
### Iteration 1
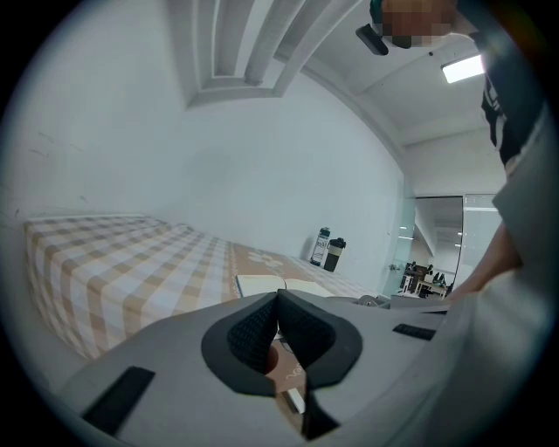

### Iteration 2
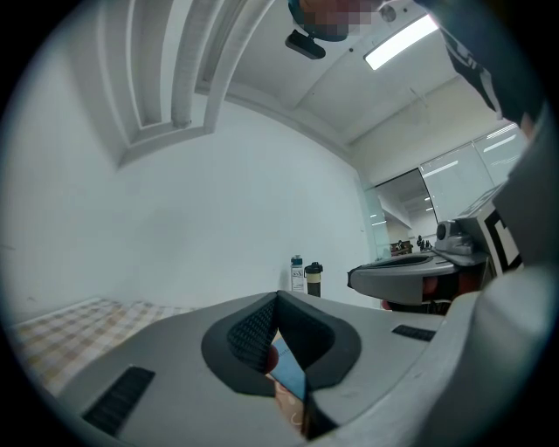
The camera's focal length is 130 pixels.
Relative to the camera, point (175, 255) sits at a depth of 53.8 cm.
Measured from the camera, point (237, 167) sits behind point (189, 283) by 30.0 cm.
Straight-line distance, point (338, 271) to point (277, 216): 78.3 cm.
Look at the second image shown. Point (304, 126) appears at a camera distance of 182.6 cm.
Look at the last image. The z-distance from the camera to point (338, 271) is 112.0 cm.
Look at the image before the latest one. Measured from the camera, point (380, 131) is 161.5 cm away.
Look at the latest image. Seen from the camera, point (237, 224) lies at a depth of 74.7 cm.
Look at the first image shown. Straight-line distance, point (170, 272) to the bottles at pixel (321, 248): 81.8 cm.
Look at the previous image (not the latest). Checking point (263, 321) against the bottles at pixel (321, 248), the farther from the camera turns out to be the bottles at pixel (321, 248).
